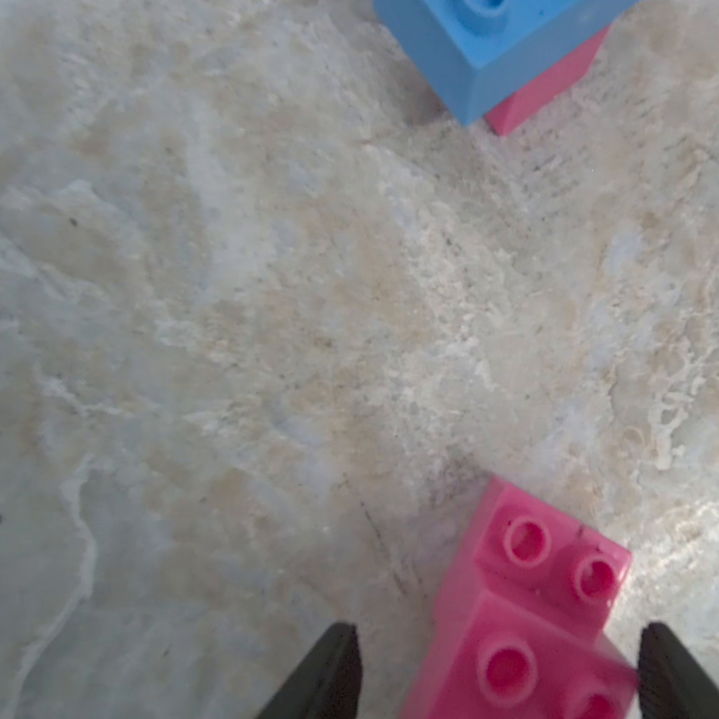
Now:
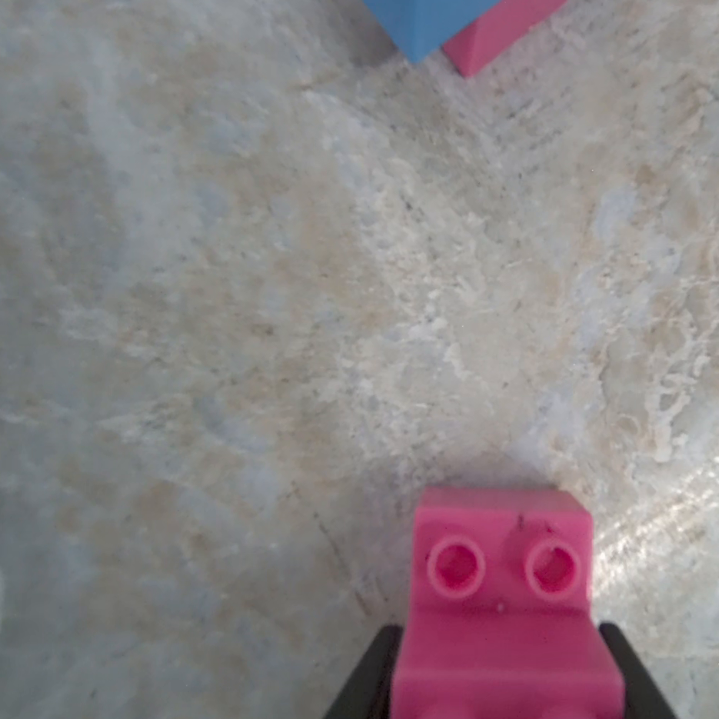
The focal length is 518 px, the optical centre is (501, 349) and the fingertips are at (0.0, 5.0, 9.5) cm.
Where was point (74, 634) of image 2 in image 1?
[153, 599]
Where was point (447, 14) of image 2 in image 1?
[494, 91]
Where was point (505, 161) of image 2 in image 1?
[531, 206]
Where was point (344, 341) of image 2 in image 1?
[391, 354]
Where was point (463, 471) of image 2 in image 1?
[489, 470]
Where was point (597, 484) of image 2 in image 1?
[606, 487]
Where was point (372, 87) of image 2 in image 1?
[421, 142]
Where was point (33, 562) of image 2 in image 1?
[122, 534]
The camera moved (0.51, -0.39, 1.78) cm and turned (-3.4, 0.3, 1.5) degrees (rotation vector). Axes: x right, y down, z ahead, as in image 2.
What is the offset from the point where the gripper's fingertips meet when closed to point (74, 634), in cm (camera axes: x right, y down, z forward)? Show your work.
In image 1: (153, 599)
Lens distortion: small
Without the rotation = (153, 599) rotated by (3.4, -0.3, -1.5) degrees = (165, 572)
Disparity in x = 165 - 74 = 91 px
Pixels from centre = 165 - 501 = -336 px
Depth = (focal length * move right - pixels from centre * move ahead) / disparity = (518 * 0.51 - (-336) * 1.78) / 91 = (264.18 - (-598.08)) / 91 = 862.26 / 91 = 9.5 cm
Right of the camera: about -7.8 cm
Down from the camera: about 4.9 cm
Offset = (right, down, depth) - fingertips = (-7.8, 4.9, 9.5) - (0.0, 5.0, 9.5) = (-7.8, -0.1, 0.0) cm
Would closing now pinch that exact spot? no
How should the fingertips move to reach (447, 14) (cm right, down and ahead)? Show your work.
In image 1: (494, 91)
Lens distortion: small
Without the rotation = (494, 91) rotated by (3.4, -0.3, -1.5) degrees = (484, 52)
Disparity in y = 52 - 14 = 38 px
Pixels from centre = 52 - 349 = -297 px
Depth = (focal length * move down - pixels from centre * move ahead) / disparity = (518 * (-0.39) - (-297) * 1.78) / 38 = (-202.02 - (-528.66)) / 38 = 326.64 / 38 = 8.6 cm
Right of the camera: about -0.9 cm
Down from the camera: about -5.2 cm
Offset = (right, down, depth) - fingertips = (-0.9, -5.2, 8.6) - (0.0, 5.0, 9.5) = (-0.9, -10.2, -0.9) cm
Would closing now pinch that exact spot? no
